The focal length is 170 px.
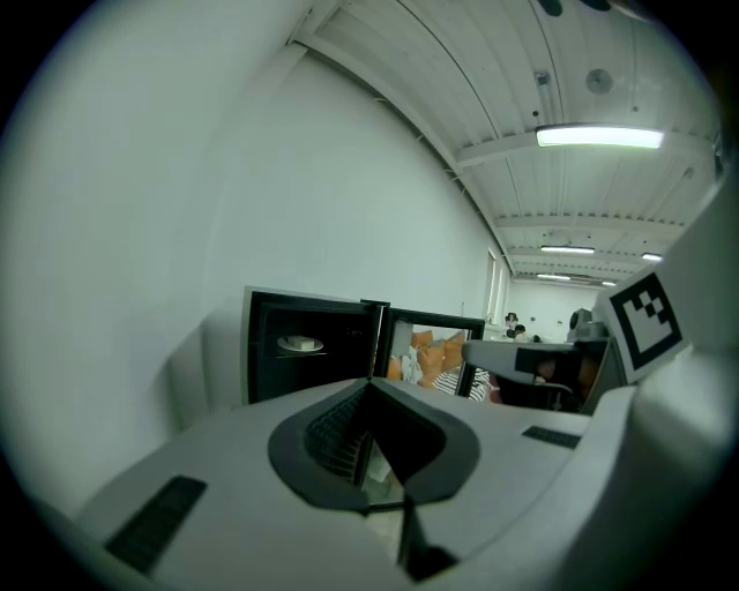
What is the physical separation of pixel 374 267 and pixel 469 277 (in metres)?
1.846

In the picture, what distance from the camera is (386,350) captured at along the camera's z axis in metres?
0.520

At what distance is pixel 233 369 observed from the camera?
2.219ft

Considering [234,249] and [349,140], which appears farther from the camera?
[349,140]

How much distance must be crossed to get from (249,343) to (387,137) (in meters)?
1.629

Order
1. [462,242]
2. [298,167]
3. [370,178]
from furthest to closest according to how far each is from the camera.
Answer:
[462,242] > [370,178] > [298,167]

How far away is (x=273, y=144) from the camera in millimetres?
658

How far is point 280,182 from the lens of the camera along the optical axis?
72.6 cm

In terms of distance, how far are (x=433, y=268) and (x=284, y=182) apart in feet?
4.730

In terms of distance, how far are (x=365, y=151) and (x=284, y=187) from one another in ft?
2.169

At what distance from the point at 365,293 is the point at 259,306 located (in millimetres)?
846

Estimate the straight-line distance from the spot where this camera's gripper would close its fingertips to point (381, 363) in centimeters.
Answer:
44.6

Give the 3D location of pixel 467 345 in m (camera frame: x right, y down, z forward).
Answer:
(0.097, 0.051, 0.155)

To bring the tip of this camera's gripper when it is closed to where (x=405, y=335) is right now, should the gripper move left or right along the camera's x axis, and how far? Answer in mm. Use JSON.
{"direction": "right", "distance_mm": 115}

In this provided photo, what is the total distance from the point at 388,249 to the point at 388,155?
0.768 meters

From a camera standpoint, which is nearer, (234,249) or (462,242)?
(234,249)

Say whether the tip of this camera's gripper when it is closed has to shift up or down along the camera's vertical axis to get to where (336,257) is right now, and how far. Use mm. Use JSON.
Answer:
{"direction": "up", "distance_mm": 266}

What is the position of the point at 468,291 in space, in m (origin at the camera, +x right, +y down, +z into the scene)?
(1.474, -0.047, 2.367)

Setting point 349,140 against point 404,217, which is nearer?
point 349,140

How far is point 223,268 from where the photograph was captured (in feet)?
2.057

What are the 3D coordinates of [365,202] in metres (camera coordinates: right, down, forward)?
(-0.018, -0.607, 1.070)

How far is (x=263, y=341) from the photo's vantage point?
0.347 metres

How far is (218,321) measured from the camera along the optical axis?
63.0 centimetres

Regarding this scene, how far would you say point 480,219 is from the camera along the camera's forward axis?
2.533 meters

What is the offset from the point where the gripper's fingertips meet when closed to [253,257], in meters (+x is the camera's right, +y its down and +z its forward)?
(-0.533, -0.222, 0.598)

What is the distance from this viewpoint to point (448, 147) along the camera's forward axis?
1.453 meters

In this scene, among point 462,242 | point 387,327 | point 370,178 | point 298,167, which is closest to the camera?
point 387,327
